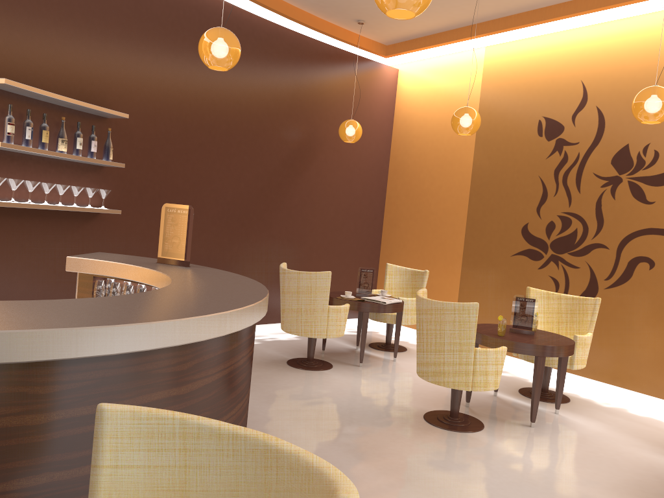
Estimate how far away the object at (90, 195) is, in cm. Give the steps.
Opposite edges: (90, 187), (90, 207)
True span ≈ 17.3 cm
Span in the image = 207 - 187 = 20 px
Focal length ≈ 580 px
Distance = focal length * true span / span in the image = 580 * 17.3 / 20 = 501.7 cm
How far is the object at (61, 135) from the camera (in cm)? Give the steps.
Opposite edges: (65, 117), (60, 152)
True span ≈ 29.1 cm
Span in the image = sqrt((65 - 60)^2 + (152 - 117)^2) = 35 px
Distance = focal length * true span / span in the image = 580 * 29.1 / 35 = 482.2 cm
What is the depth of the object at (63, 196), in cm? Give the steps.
Opposite edges: (63, 184), (67, 205)
True span ≈ 17.9 cm
Span in the image = sqrt((67 - 63)^2 + (205 - 184)^2) = 21 px
Distance = focal length * true span / span in the image = 580 * 17.9 / 21 = 494.4 cm
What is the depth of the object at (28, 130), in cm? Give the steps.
Opposite edges: (29, 109), (27, 146)
True span ≈ 29.0 cm
Span in the image = sqrt((29 - 27)^2 + (146 - 109)^2) = 37 px
Distance = focal length * true span / span in the image = 580 * 29.0 / 37 = 454.6 cm
